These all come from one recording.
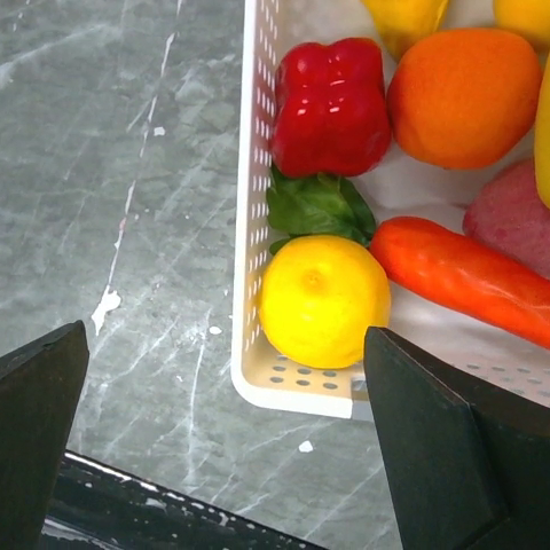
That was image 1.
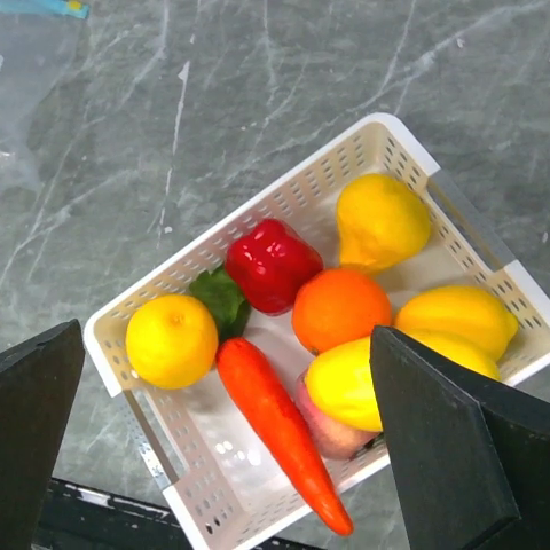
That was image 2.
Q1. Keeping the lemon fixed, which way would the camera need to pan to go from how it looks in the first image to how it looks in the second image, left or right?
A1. right

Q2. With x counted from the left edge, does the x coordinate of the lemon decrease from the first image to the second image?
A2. yes

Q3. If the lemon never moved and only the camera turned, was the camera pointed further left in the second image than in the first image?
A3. no

